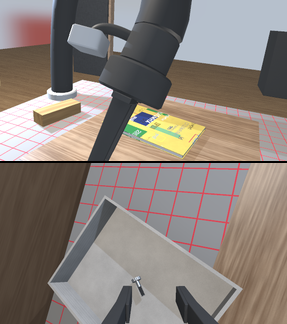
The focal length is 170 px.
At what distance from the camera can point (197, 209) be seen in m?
0.212

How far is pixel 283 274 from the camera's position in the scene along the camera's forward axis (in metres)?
0.169

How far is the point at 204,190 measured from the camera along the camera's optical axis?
212 mm

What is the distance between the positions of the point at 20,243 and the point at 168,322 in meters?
0.244

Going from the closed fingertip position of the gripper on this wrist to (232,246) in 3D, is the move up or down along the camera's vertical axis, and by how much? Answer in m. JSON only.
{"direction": "up", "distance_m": 0.042}

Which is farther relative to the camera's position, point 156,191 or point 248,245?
point 156,191

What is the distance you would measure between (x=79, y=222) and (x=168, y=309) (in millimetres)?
191

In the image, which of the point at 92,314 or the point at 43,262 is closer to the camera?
the point at 92,314

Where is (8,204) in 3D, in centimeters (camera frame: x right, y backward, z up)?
(-18.7, -23.9, 5.4)

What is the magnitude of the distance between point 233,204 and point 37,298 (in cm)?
34.3

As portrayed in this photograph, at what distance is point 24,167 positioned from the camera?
0.811 feet

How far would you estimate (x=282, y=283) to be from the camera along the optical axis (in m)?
0.168

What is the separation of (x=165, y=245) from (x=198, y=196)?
0.073 metres

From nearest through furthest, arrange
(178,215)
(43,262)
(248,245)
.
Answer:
(248,245) < (178,215) < (43,262)

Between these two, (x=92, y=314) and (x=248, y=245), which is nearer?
(x=248, y=245)

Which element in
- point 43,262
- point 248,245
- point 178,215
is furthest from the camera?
point 43,262

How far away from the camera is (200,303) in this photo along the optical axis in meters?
0.190

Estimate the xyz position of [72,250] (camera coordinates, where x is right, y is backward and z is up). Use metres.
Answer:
(-0.097, -0.234, -0.009)

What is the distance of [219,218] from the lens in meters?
0.200

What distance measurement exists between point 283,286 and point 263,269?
2.2 centimetres

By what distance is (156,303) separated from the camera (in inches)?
8.20

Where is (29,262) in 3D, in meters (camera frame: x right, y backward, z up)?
(-0.186, -0.280, -0.031)

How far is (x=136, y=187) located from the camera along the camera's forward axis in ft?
0.821

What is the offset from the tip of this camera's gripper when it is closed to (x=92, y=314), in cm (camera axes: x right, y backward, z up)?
(-7.8, -7.8, -5.1)

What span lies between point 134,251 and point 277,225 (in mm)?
162

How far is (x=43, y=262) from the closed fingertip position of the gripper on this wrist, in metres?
0.239

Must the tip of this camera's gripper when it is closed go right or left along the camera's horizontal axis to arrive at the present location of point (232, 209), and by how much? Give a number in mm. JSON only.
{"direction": "right", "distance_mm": 92}
